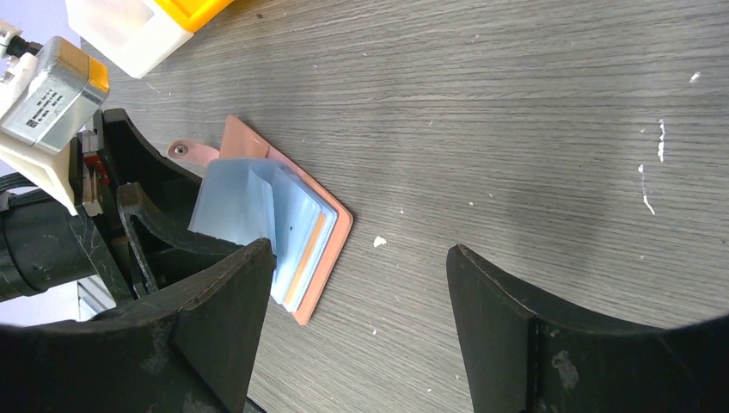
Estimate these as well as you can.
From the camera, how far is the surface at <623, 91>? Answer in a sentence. The depth at the surface at <623, 91> is 15.5 cm.
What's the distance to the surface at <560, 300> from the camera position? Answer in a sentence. The surface at <560, 300> sits 8.6 cm from the camera.
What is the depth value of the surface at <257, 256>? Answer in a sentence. The surface at <257, 256> is at a depth of 12.7 cm.
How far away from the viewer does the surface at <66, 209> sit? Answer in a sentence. The surface at <66, 209> sits 19.8 cm from the camera.
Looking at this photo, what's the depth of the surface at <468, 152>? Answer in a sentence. The image puts the surface at <468, 152> at a depth of 20.0 cm.
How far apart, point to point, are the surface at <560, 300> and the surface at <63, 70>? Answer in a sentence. The surface at <63, 70> lies at a distance from the surface at <560, 300> of about 20.3 cm.
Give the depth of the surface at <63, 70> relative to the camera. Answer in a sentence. Along the camera's viewing axis, the surface at <63, 70> is 15.5 cm out.
